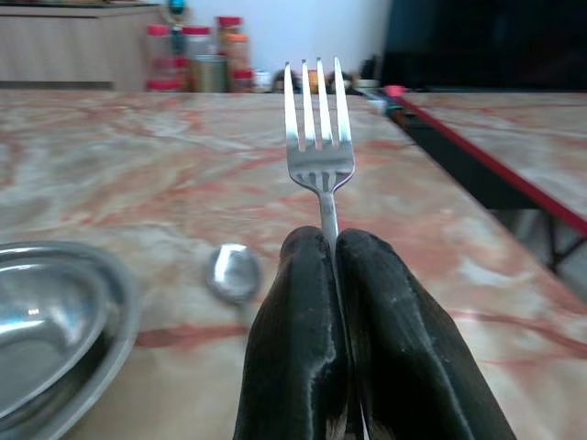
[request] Straight-line distance, the spot at pixel (139, 60) to the silver four-tined fork at (320, 164)? Reply in plain English.
[reply] Straight-line distance, the spot at pixel (139, 60) to the silver four-tined fork at (320, 164): 1.179m.
[request] quick check: the silver four-tined fork at (320, 164) or the spot at pixel (117, 78) closer to cam? Answer in a sentence.
[reply] In this photo, of the silver four-tined fork at (320, 164) and the spot at pixel (117, 78), the one closer to the camera is the silver four-tined fork at (320, 164).
[request] So how far away from us is the spot at pixel (99, 284) in this picture? Answer in a sentence.
[reply] Judging by eye, the spot at pixel (99, 284) is 0.223m from the camera.
[request] Is the spot at pixel (372, 190) farther from the camera than the spot at pixel (247, 370), or is it the other way around? Answer in a sentence.
[reply] When the spot at pixel (372, 190) and the spot at pixel (247, 370) are compared by camera distance, the farther is the spot at pixel (372, 190).
[request] How far is the spot at pixel (548, 205) from me, looking through this camera? Answer in a sentence.
[reply] From where the picture was taken, the spot at pixel (548, 205) is about 0.445m away.
[request] Seen from the camera, which is farther off, the spot at pixel (214, 153) or the spot at pixel (139, 60)? Answer in a sentence.
[reply] Of the spot at pixel (214, 153) and the spot at pixel (139, 60), the one farther from the camera is the spot at pixel (139, 60).
[request] Based on this photo, what's the distance between the spot at pixel (372, 190) and the spot at pixel (247, 370)? Answer in a sentence.
[reply] Between the spot at pixel (372, 190) and the spot at pixel (247, 370), the distance is 0.395m.
